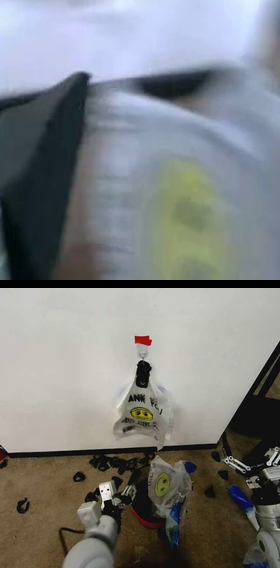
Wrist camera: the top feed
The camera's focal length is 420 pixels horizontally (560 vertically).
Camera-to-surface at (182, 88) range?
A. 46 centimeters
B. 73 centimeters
B
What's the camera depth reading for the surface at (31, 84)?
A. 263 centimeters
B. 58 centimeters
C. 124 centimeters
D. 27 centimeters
B
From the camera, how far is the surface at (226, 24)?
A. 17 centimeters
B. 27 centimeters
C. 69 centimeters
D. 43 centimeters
C
